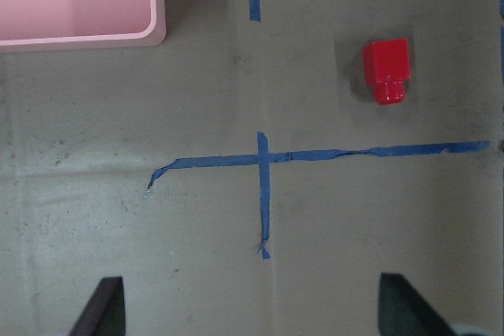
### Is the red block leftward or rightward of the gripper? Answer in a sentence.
To center on the red block, the arm must translate right.

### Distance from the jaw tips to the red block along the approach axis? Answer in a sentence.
In the pointing direction, the distance still to close between the jaws and the red block is 225 millimetres.

